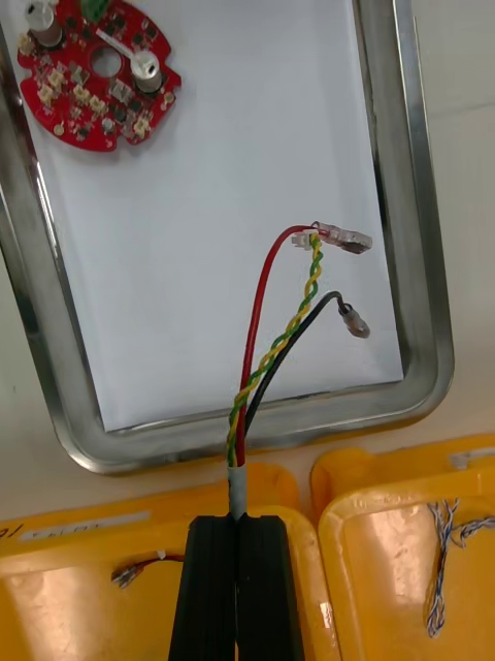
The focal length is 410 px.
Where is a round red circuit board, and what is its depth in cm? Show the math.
Pixel: (64, 90)
Edges: (44, 127), (151, 20)
Apparent size = sqrt((151 - 44)**2 + (127 - 20)**2) = 151 px
Actual size ~ 9.1 cm
Distance from the camera = focal length * actual size / apparent size = 410 * 9.1 / 151 = 24.7 cm
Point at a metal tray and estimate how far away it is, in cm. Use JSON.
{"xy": [387, 37], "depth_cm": 22.3}
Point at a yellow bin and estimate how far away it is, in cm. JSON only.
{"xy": [57, 586], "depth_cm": 31.5}
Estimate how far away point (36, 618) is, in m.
0.320
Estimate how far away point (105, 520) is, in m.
0.267
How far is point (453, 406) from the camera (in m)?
0.286
